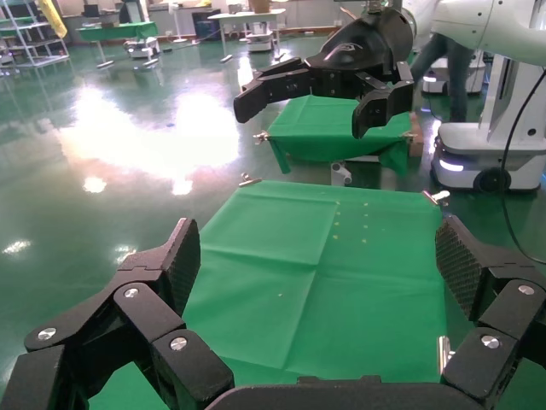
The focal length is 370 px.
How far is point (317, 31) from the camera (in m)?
5.570
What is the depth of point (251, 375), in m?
0.584
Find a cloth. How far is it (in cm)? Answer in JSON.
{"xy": [311, 136], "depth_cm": 139.5}
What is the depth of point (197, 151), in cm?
273.1
